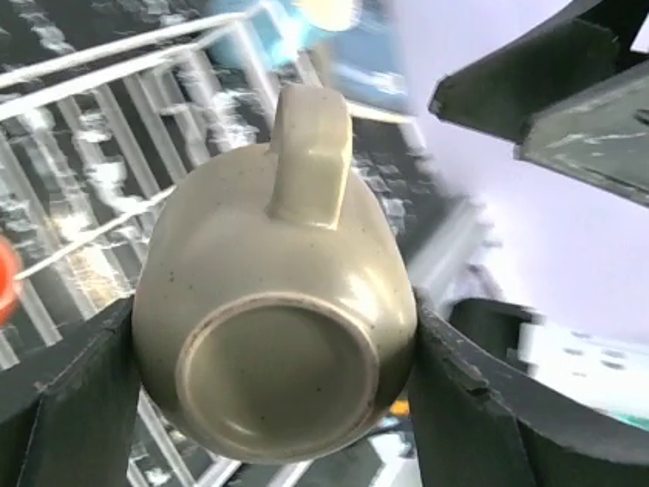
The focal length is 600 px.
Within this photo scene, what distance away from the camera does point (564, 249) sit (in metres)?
0.800

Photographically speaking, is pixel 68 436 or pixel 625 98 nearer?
pixel 68 436

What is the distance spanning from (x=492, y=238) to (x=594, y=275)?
136mm

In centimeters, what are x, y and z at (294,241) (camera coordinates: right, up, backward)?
(-0.6, 0.0, -11.3)

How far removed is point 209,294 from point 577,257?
0.770m

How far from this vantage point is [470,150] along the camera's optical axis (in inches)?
31.33

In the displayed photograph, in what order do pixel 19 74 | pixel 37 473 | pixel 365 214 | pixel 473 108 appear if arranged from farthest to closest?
pixel 19 74, pixel 473 108, pixel 365 214, pixel 37 473

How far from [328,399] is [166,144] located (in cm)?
37.5

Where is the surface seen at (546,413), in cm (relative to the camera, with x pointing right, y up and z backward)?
(3.0, -2.3, -8.3)

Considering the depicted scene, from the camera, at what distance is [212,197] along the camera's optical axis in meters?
0.123

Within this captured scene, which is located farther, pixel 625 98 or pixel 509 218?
pixel 509 218

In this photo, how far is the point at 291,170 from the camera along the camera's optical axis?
0.111 m

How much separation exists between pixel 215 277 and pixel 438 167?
73.7 cm

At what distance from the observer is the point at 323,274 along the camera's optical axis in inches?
4.38

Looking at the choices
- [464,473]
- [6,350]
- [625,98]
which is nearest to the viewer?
[464,473]

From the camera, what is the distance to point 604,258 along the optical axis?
0.780 meters

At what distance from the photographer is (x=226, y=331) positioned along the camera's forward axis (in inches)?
4.33

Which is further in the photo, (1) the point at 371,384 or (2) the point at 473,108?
(2) the point at 473,108

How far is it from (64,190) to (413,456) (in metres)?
0.431

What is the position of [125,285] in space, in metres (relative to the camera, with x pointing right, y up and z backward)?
(-0.138, -0.029, -0.411)

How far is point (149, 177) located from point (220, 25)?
125mm

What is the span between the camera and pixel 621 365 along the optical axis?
1.588ft

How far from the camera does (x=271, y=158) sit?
0.130 meters
